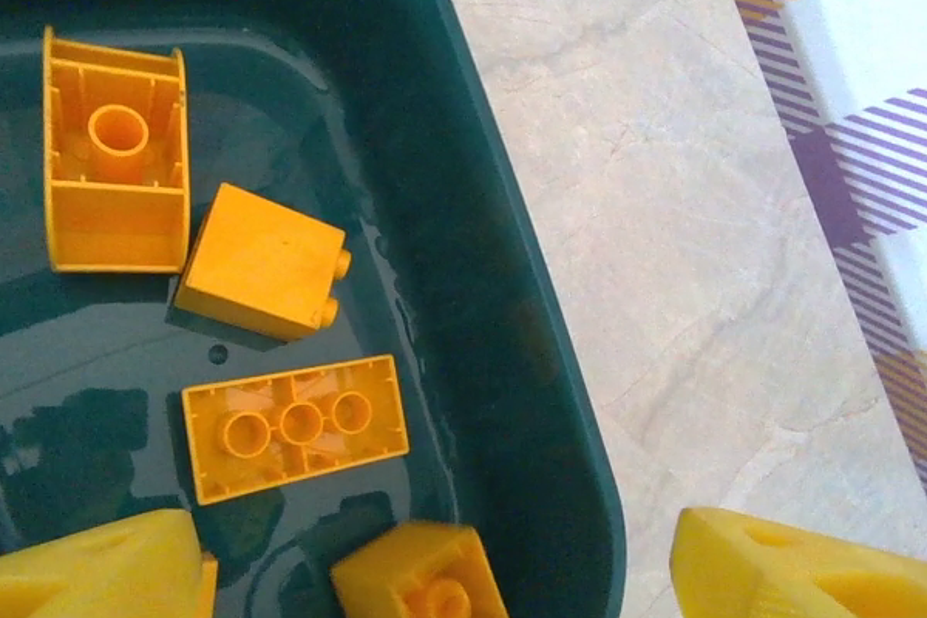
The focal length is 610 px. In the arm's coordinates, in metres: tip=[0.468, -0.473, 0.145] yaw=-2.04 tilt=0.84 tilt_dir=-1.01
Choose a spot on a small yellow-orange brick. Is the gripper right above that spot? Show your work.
Small yellow-orange brick: pixel (422, 601)
Going straight down, the gripper lands at: (251, 501)
Offset right in the picture ≈ 0.039 m
Offset up in the picture ≈ -0.026 m
Picture right, in the arm's axes = (cos(yaw), sin(yaw)) = (cos(-2.04), sin(-2.04)) = (-0.452, -0.892)
Picture up, in the arm's axes = (-sin(yaw), cos(yaw)) = (0.892, -0.452)
Move = offset right × picture right + offset up × picture up = 0.039 × (-0.452, -0.892) + (-0.026) × (0.892, -0.452) = (-0.041, -0.023) m
New position = tip + move = (0.468, -0.473) + (-0.041, -0.023) = (0.427, -0.496) m
Length of the move = √((-0.041)² + (-0.023)²) = 0.047 m
Lined up (within 0.02 m)? 0.047 ≥ 0.02, so no
